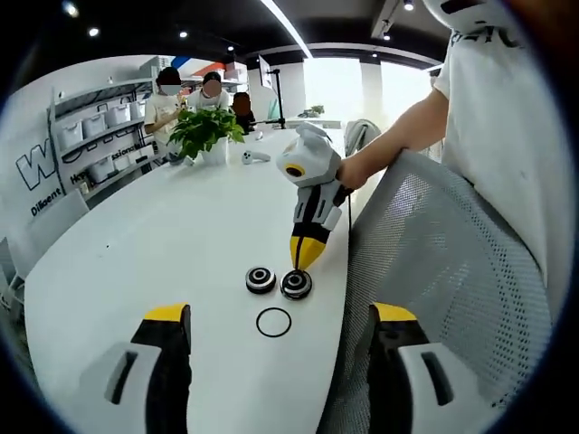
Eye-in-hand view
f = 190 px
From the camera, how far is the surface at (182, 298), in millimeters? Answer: 246 mm.
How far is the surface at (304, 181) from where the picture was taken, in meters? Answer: About 0.276 m.
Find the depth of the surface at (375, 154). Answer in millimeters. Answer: Looks like 280 mm.
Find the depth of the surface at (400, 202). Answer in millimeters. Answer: I'd estimate 250 mm.
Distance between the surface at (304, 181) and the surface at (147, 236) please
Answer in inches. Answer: Roughly 15.9 in in a straight line.
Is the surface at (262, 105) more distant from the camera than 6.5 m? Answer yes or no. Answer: No
